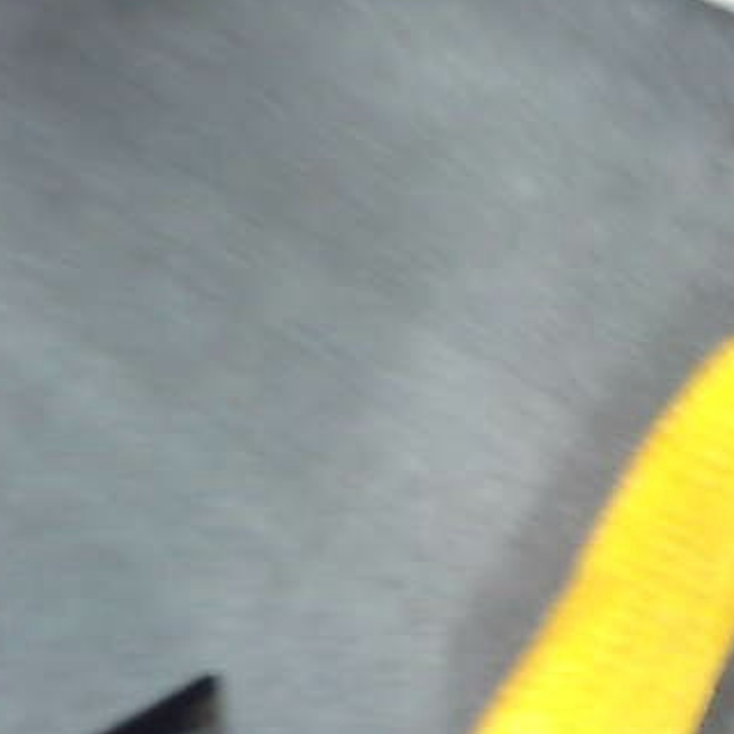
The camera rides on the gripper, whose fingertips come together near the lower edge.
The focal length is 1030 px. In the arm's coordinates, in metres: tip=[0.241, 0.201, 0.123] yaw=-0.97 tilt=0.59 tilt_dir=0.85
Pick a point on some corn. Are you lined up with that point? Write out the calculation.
Corn: pixel (659, 586)
Where the gripper would land: (560, 706)
Offset right in the image ≈ 0.020 m
Offset up in the image ≈ 0.024 m
Image right, in the arm's axes = (cos(yaw), sin(yaw)) = (cos(-0.97), sin(-0.97)) = (0.565, -0.825)
Image up, in the arm's axes = (-sin(yaw), cos(yaw)) = (0.825, 0.565)
Move = offset right × image right + offset up × image up = 0.020 × (0.565, -0.825) + 0.024 × (0.825, 0.565) = (0.031, -0.003) m
Target = tip + move = (0.241, 0.201) + (0.031, -0.003) = (0.272, 0.198) m
Length of the move = √(0.031² + (-0.003)²) = 0.031 m
Lined up (within 0.02 m)? 0.031 ≥ 0.02, so no
